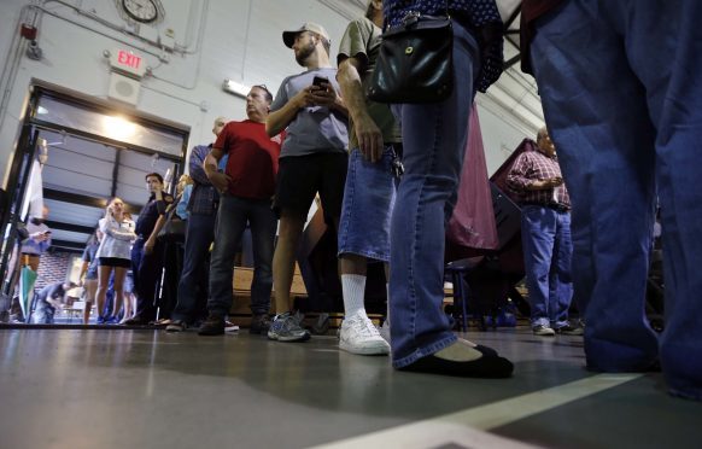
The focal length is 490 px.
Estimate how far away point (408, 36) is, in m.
1.234
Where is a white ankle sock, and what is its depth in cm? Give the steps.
Location: (354, 293)
Endpoints: (352, 274), (354, 314)
Span in pixels = sqrt((354 - 352)^2 + (314 - 274)^2) = 40 px
Actual span: about 13.9 cm
Distance from the camera = focal length * actual span / span in pixels = 490 * 13.9 / 40 = 170.3 cm
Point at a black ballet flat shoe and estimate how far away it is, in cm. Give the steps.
Location: (464, 368)
Endpoints: (398, 368), (513, 366)
Span in pixels = sqrt((513 - 398)^2 + (368 - 366)^2) = 115 px
Actual span: about 27.2 cm
Distance from the camera = focal length * actual span / span in pixels = 490 * 27.2 / 115 = 115.9 cm
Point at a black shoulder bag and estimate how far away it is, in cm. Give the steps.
Location: (415, 62)
Endpoints: (386, 101), (446, 5)
Span in pixels = sqrt((446 - 386)^2 + (101 - 5)^2) = 113 px
Actual span: about 28.1 cm
Distance from the camera = focal length * actual span / span in pixels = 490 * 28.1 / 113 = 121.8 cm
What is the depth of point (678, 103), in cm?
102.3
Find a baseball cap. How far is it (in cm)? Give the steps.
Location: (304, 28)
Endpoints: (282, 38), (325, 29)
Span in pixels = sqrt((325 - 282)^2 + (38 - 29)^2) = 44 px
Actual span: about 21.7 cm
Distance from the camera = focal length * actual span / span in pixels = 490 * 21.7 / 44 = 241.7 cm
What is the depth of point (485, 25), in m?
1.310
